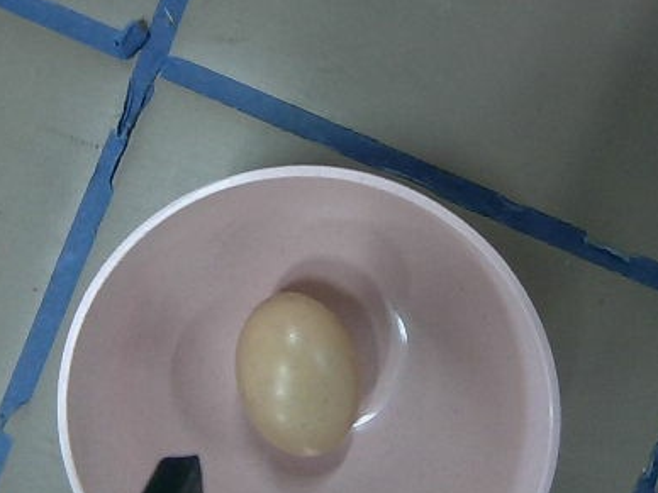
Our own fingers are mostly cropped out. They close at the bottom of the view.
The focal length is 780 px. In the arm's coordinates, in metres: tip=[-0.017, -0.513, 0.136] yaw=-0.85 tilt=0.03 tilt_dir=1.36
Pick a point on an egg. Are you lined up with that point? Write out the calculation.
Egg: at (294, 349)
Spot straight below the gripper: (416, 318)
Offset right in the picture ≈ -0.044 m
Offset up in the picture ≈ -0.006 m
Picture right, in the arm's axes = (cos(yaw), sin(yaw)) = (cos(-0.85), sin(-0.85)) = (0.660, -0.751)
Picture up, in the arm's axes = (-sin(yaw), cos(yaw)) = (0.751, 0.660)
Move = offset right × picture right + offset up × picture up = -0.044 × (0.660, -0.751) + (-0.006) × (0.751, 0.660) = (-0.034, 0.029) m
Target = tip + move = (-0.017, -0.513) + (-0.034, 0.029) = (-0.051, -0.484) m
Length of the move = √((-0.034)² + 0.029²) = 0.045 m
Lined up (within 0.02 m)? 0.045 ≥ 0.02, so no
